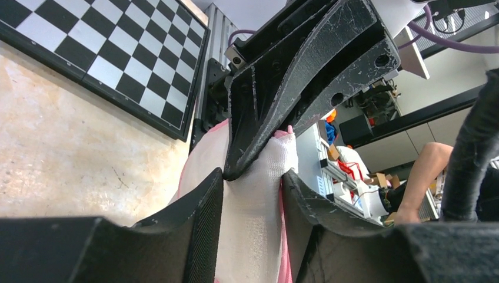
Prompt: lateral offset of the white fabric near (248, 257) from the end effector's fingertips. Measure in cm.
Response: left by 0.3 centimetres

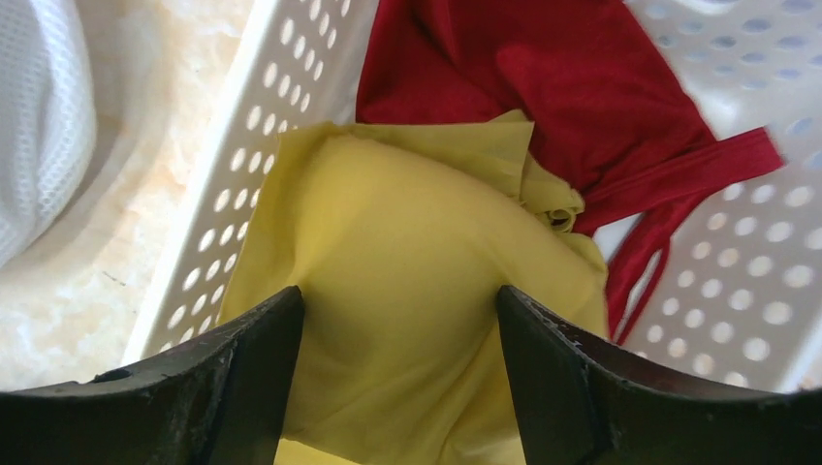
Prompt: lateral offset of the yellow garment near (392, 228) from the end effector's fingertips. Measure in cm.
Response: left by 0.2 centimetres

